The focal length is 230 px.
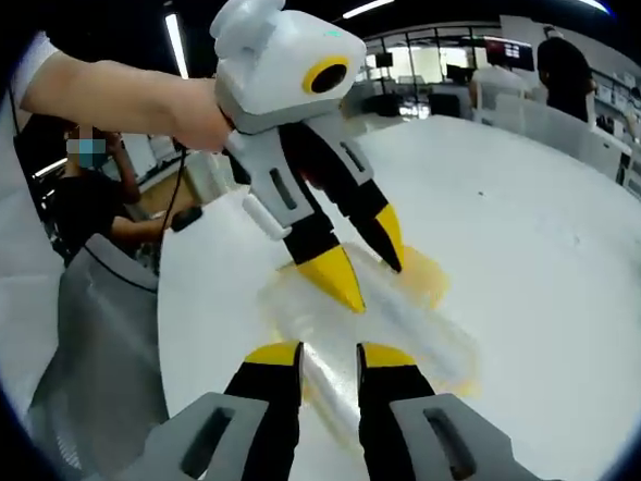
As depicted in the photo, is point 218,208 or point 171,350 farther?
point 218,208

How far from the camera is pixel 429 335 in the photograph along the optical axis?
0.195 metres

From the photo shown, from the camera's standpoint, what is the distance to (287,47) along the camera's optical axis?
69 millimetres

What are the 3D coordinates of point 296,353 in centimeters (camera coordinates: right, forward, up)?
(-1.1, 9.8, -5.2)

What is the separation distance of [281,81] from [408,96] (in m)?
5.443

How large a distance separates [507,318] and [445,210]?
0.206m

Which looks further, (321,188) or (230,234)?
(230,234)

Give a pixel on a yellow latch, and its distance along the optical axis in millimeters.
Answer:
[428, 269], 256 millimeters

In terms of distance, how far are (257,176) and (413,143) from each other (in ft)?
2.058

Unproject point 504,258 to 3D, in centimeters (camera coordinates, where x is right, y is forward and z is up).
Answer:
(24.0, 23.1, -2.3)

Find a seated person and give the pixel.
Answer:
(83, 207)

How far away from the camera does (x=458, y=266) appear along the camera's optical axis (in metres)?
0.247

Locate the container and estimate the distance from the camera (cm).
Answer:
(409, 325), 21.0 cm

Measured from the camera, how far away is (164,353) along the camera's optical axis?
9.48 inches

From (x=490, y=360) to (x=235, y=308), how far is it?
0.993ft

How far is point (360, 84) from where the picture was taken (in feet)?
14.064

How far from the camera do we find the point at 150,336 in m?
0.291

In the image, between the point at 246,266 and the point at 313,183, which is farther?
the point at 246,266

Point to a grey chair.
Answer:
(99, 358)

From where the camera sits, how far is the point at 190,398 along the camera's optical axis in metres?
0.186

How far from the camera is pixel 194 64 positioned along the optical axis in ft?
9.962
